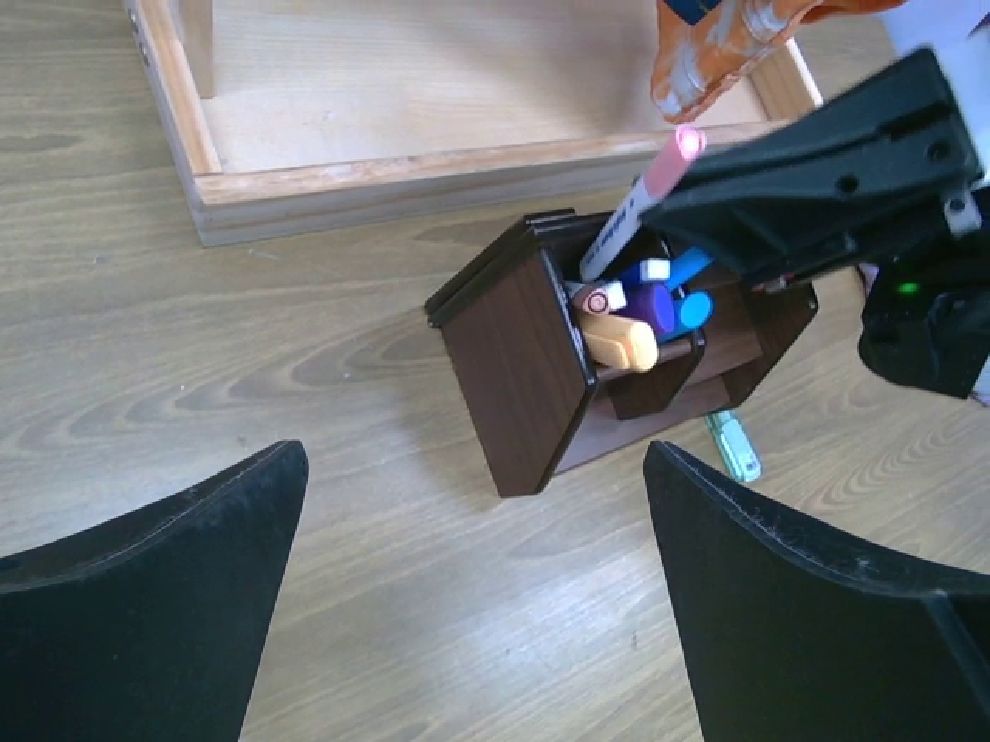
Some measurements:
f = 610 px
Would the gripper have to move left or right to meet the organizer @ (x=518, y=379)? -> right
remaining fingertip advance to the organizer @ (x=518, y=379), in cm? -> 13.2cm
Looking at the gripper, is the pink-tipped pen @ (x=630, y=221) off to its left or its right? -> right
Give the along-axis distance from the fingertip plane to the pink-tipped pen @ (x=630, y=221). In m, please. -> 0.141m
